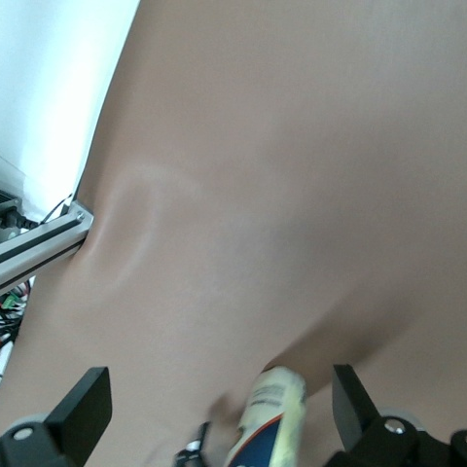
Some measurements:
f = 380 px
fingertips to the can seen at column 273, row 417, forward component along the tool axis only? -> 9.8 inches.
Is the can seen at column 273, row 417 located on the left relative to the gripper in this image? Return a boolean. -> False
